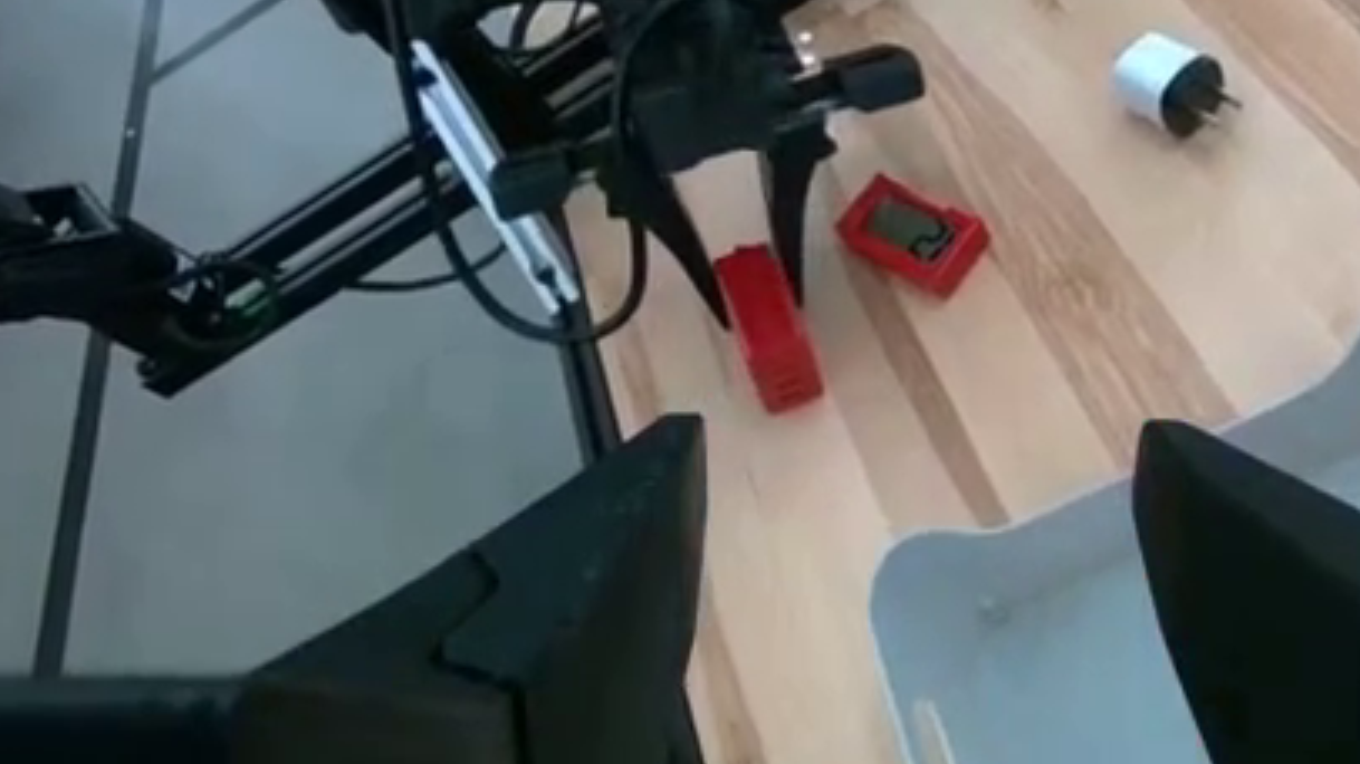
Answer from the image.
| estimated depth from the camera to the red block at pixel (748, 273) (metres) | 0.469 |
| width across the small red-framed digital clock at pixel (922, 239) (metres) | 0.037 |
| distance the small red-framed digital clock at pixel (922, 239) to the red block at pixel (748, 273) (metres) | 0.077 |
